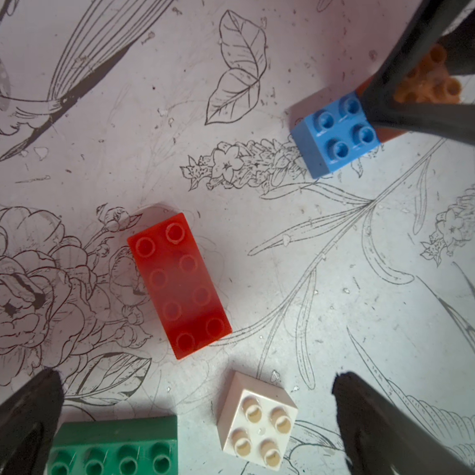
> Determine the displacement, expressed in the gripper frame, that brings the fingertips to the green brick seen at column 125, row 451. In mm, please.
38 millimeters to the left, 69 millimeters down, 16 millimeters forward
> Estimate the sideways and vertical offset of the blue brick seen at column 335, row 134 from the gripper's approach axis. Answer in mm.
72 millimeters to the right, 61 millimeters up
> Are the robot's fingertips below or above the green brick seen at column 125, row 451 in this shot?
above
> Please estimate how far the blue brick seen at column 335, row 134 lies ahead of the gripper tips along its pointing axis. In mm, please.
94 millimeters
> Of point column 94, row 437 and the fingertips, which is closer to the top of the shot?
the fingertips
